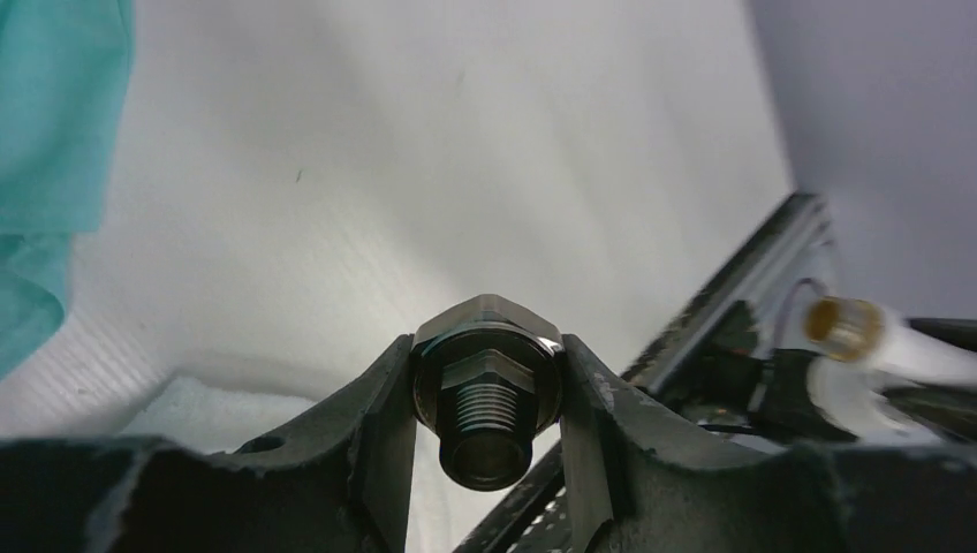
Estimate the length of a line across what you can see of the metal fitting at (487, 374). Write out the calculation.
Actual size ≈ 4.7 cm
Opposite edges: (487, 295), (487, 490)
Size in pixels = 490 - 295 = 195 px
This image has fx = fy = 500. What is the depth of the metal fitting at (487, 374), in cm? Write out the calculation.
Distance from the camera = focal length × actual size / size in pixels = 500 × 4.7 / 195 = 12.1 cm
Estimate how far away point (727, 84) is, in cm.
51.3
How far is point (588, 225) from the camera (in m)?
0.434
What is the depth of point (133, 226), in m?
0.263
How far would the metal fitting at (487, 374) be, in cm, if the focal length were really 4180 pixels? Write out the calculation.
Distance from the camera = focal length × actual size / size in pixels = 4180 × 4.7 / 195 = 100.7 cm
